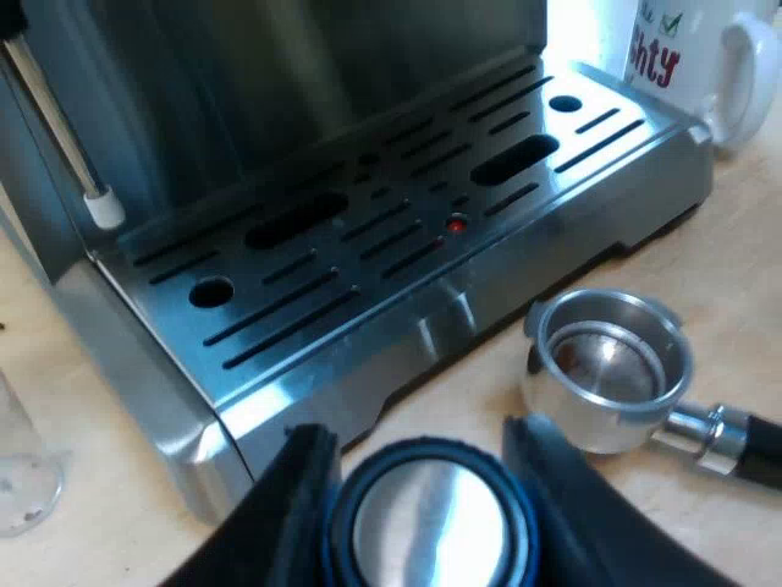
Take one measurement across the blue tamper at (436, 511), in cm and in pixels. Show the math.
Real size ~ 2.4 cm
Endpoints: (334, 511), (533, 511)
Apparent size = 533 - 334 = 199 px
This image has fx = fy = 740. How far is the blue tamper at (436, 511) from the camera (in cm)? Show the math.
Depth = focal length * real size / apparent size = 740 * 2.4 / 199 = 8.9 cm
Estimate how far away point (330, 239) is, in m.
0.342
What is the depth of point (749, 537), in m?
0.298
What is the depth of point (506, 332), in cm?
37.5
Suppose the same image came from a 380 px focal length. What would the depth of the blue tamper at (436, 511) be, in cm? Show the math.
Depth = focal length * real size / apparent size = 380 * 2.4 / 199 = 4.6 cm
